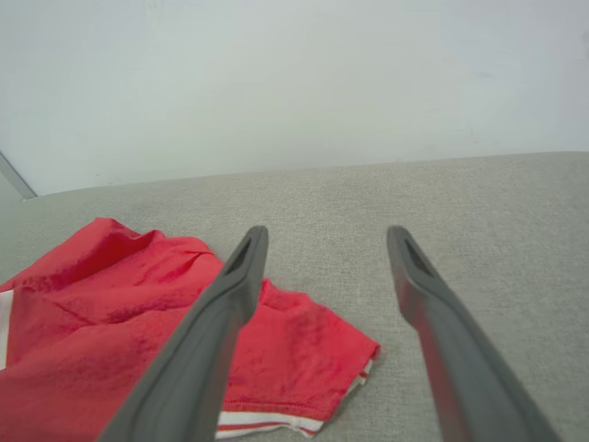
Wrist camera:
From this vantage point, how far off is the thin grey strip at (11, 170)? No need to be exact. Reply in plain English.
Depth: 88cm.

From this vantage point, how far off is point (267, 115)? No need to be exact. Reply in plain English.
Depth: 60cm.

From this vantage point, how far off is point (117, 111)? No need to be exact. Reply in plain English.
Depth: 68cm.

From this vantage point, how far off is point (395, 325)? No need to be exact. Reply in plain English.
Depth: 21cm.

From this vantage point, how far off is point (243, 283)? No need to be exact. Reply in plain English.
Depth: 8cm.

